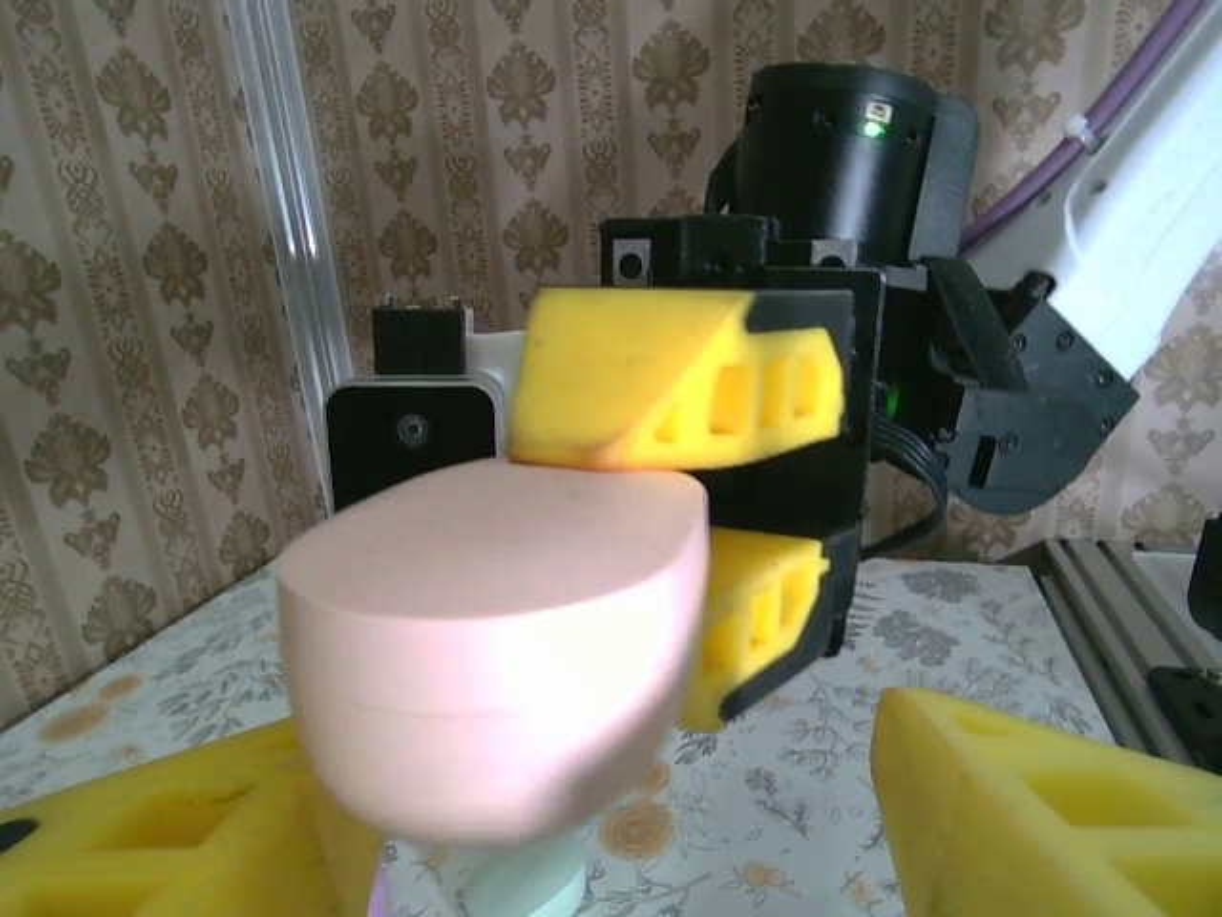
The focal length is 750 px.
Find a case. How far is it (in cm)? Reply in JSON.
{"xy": [491, 640], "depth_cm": 5.7}
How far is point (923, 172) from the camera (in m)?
0.223
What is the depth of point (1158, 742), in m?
0.423
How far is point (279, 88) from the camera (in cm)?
72.6
